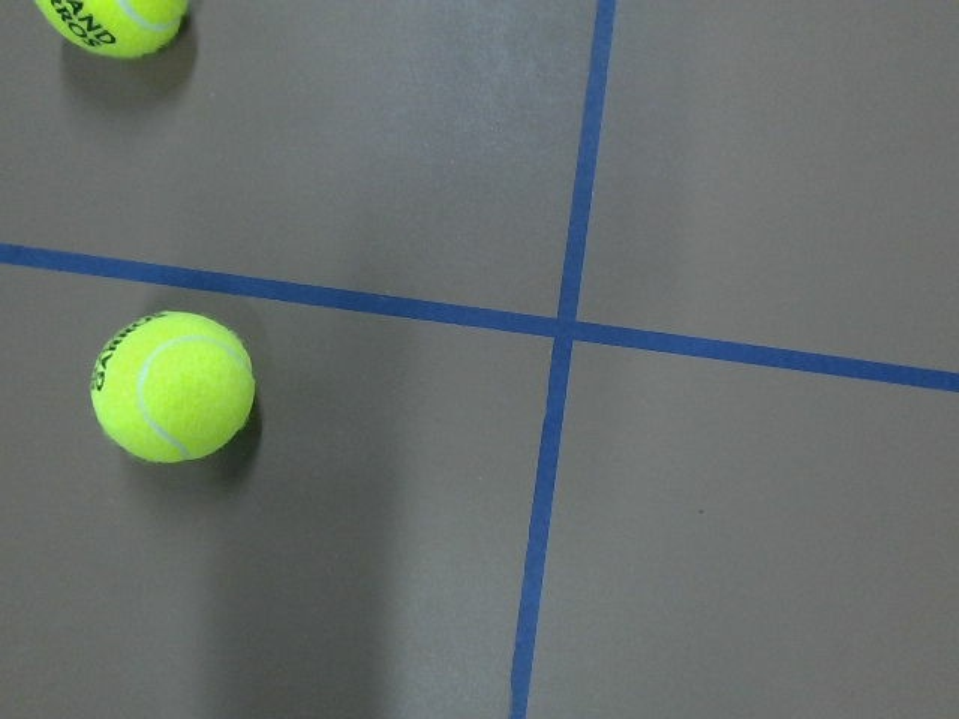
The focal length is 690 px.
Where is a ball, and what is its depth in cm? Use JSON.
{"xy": [171, 382], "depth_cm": 29.0}
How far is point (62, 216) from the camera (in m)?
0.356
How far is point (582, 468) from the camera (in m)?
0.358
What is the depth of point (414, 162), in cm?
36.2
